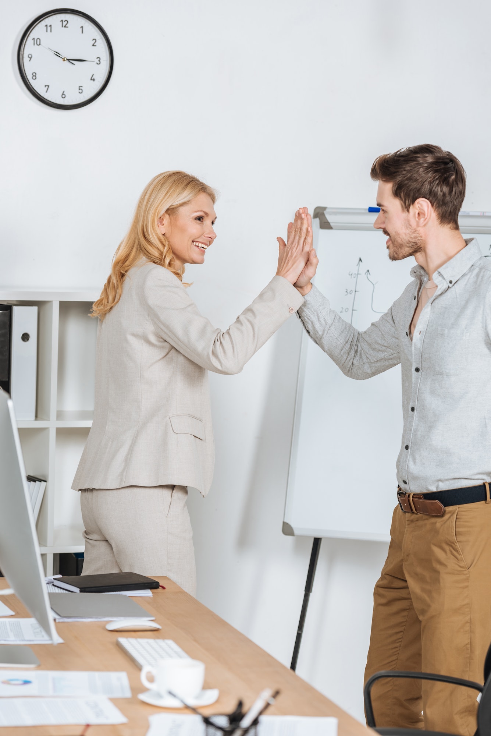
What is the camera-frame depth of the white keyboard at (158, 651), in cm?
372.4
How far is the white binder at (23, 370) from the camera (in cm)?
476.6
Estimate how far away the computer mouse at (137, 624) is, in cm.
382.2
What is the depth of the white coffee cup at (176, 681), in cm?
356.9
